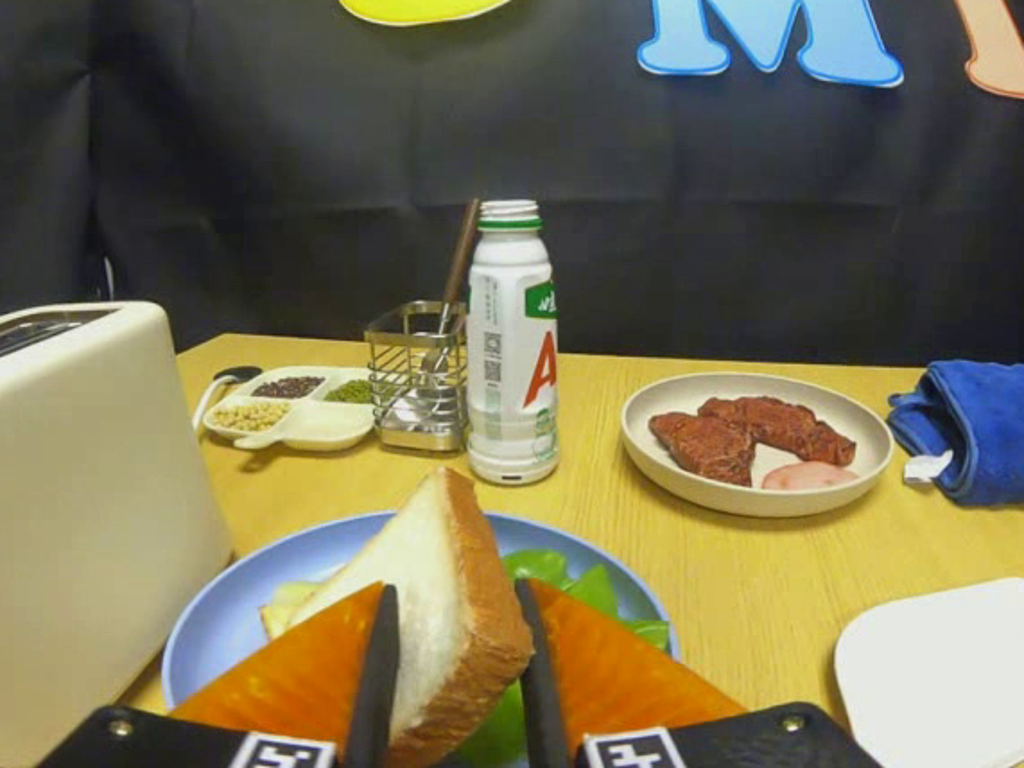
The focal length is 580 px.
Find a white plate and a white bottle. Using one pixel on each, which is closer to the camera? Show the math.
White plate: at (687, 390), depth ≈ 47.2 cm
White bottle: at (512, 282), depth ≈ 34.6 cm
Depths: 34.6 < 47.2
Closer: white bottle
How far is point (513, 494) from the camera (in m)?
0.373
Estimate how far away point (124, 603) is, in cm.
19.3
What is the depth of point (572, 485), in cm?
37.7
